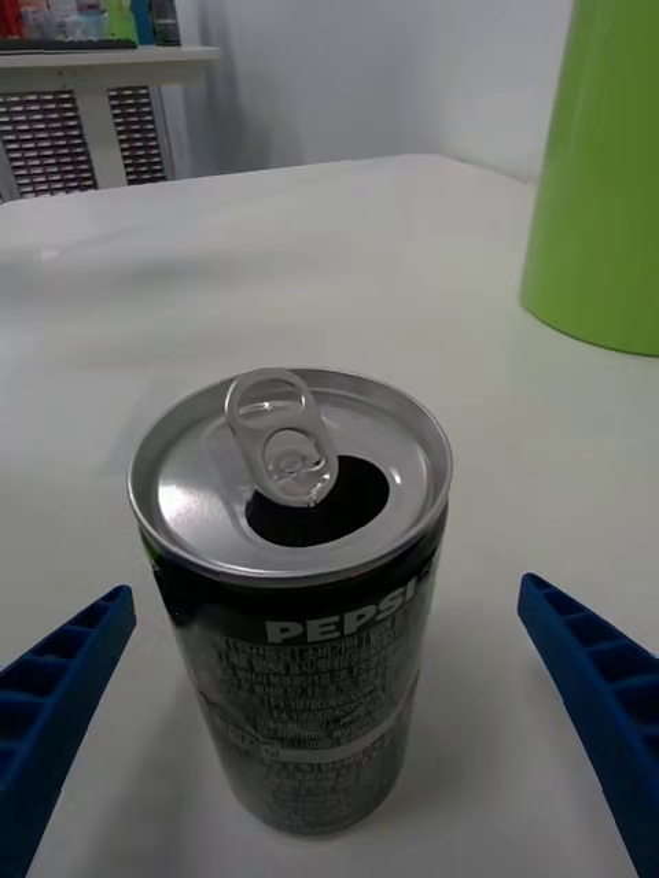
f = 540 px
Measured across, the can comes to 4.6 cm.
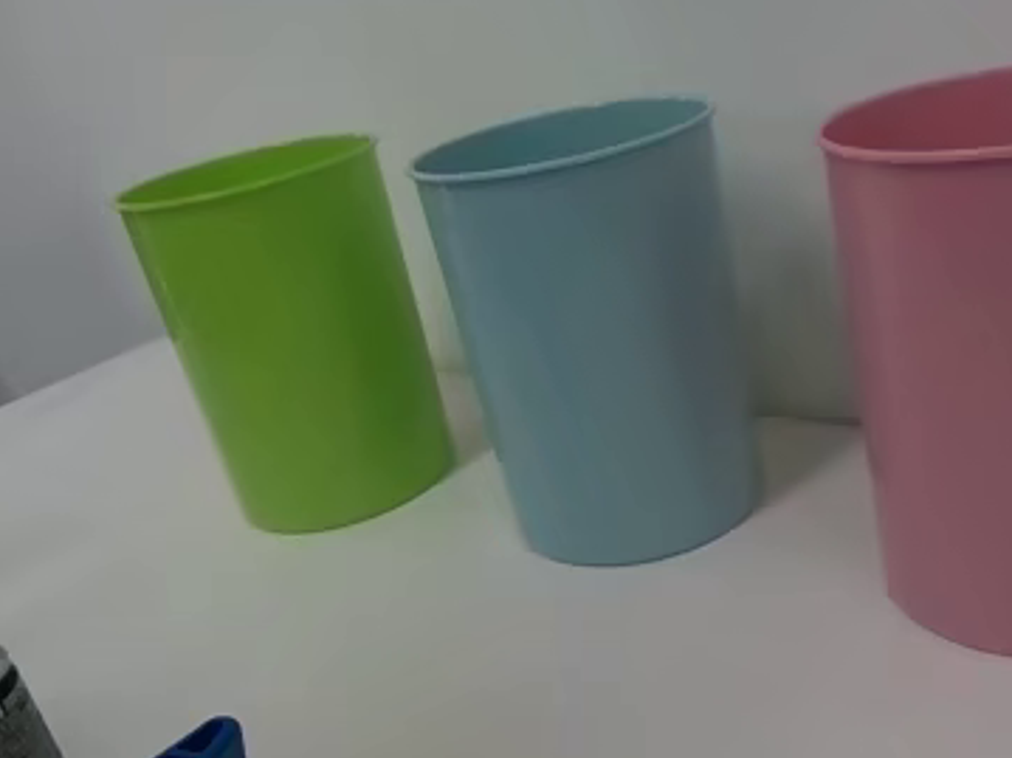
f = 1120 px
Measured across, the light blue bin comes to 14.3 cm.
